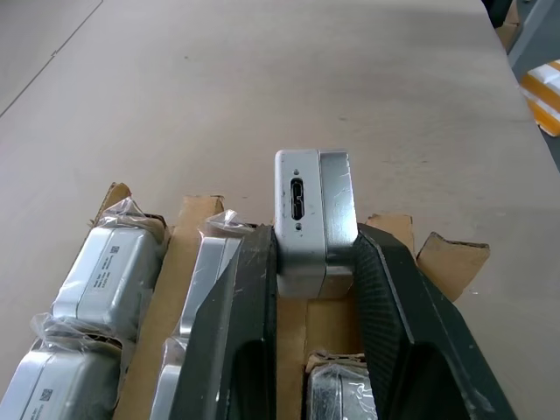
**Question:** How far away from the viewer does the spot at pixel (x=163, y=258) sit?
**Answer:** Roughly 14.5 cm.

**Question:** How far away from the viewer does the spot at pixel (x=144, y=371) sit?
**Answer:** Roughly 12.0 cm.

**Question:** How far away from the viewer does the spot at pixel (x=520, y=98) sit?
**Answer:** Roughly 25.5 cm.

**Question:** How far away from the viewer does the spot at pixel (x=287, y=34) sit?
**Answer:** Roughly 30.5 cm.

